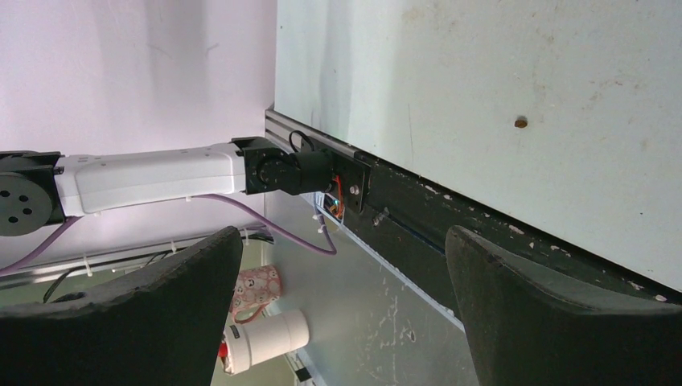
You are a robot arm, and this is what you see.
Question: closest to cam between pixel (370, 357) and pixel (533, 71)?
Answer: pixel (533, 71)

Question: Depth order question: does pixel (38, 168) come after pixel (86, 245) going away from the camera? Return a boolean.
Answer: false

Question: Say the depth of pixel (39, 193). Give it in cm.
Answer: approximately 33.2 cm

